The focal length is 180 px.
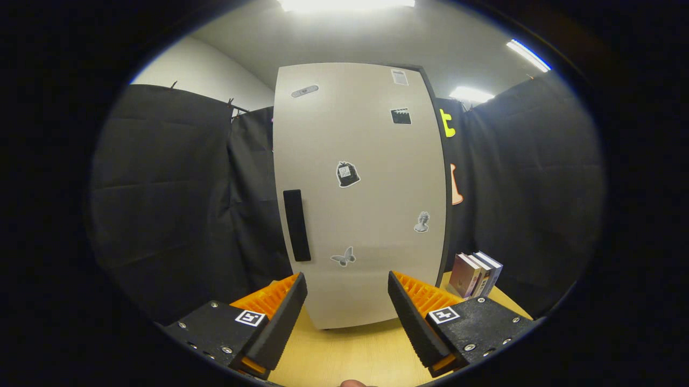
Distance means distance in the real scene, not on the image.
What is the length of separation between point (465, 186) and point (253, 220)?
1309 mm

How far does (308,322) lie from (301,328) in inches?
1.83

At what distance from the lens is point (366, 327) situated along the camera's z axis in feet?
1.528

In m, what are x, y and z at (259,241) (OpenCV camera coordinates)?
(-0.514, 0.269, 0.890)

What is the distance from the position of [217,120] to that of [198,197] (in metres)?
0.595

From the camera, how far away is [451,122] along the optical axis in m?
0.985

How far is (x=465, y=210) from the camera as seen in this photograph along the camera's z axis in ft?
3.133

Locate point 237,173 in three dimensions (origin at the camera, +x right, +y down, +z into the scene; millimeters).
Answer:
(-667, -186, 888)

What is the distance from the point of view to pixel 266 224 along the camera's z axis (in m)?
0.885

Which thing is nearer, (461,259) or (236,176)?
(461,259)

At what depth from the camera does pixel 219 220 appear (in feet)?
2.566

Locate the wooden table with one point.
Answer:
(355, 355)

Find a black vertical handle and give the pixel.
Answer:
(296, 226)

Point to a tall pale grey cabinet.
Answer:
[360, 193]

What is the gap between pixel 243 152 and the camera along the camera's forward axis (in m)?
0.912

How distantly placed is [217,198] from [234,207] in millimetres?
129

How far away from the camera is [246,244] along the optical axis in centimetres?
85.6

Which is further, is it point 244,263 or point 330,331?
point 244,263

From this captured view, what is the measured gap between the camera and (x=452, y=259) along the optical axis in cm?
93.9
